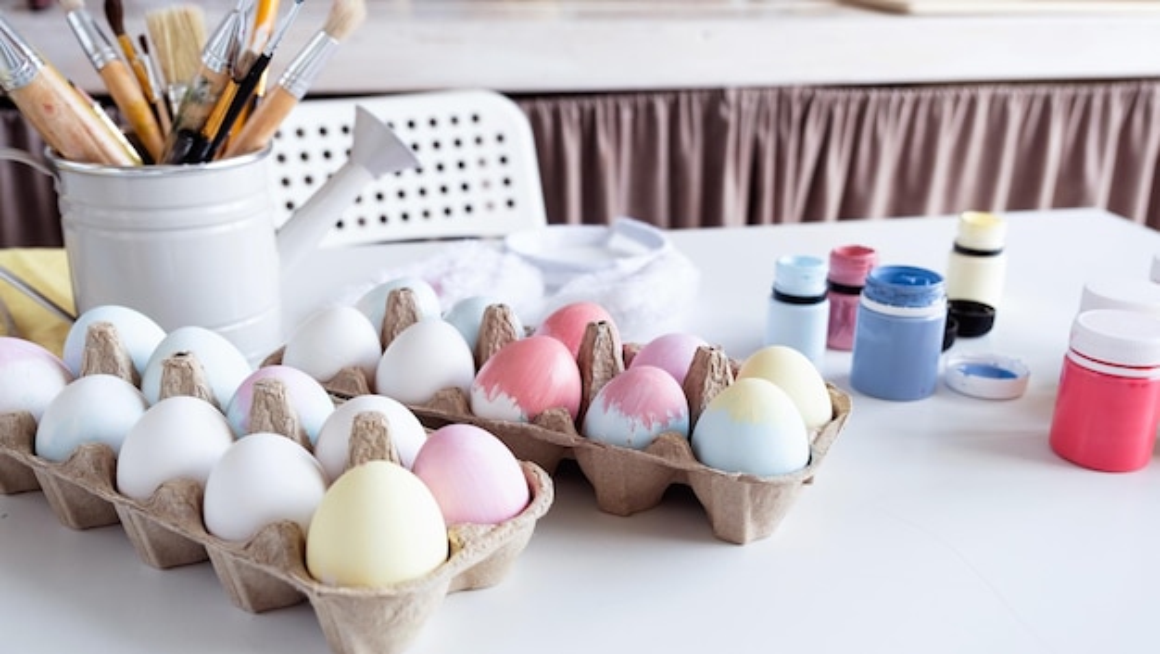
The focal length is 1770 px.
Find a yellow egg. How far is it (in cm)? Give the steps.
Position in the image: (375, 528)
Edge pixels: (306, 551), (438, 508)
Span in the image = √((438 − 306)² + (551 − 508)²) = 139 px
Actual span ≈ 4.7 cm
Distance from the camera = focal length × actual span ÷ span in the image = 1770 × 4.7 ÷ 139 = 59.8 cm
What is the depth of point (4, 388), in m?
0.708
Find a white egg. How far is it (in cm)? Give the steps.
Position in the image: (262, 486)
Edge pixels: (204, 512), (317, 462)
Span in the image = √((317 − 204)² + (512 − 462)²) = 124 px
Actual span ≈ 4.4 cm
Distance from the camera = focal length × actual span ÷ span in the image = 1770 × 4.4 ÷ 124 = 62.8 cm
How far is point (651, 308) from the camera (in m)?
0.905
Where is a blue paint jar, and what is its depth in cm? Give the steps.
Position in the image: (899, 334)
Edge pixels: (888, 399), (910, 267)
Span in the image = √((910 − 888)² + (399 − 267)²) = 134 px
Actual span ≈ 6.2 cm
Distance from the camera = focal length × actual span ÷ span in the image = 1770 × 6.2 ÷ 134 = 81.9 cm
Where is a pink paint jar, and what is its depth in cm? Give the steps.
Position in the image: (845, 291)
Edge pixels: (836, 349), (855, 245)
Span in the image = √((855 − 836)² + (349 − 245)²) = 106 px
Actual span ≈ 5.4 cm
Distance from the camera = focal length × actual span ÷ span in the image = 1770 × 5.4 ÷ 106 = 90.2 cm
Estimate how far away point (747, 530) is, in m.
0.685
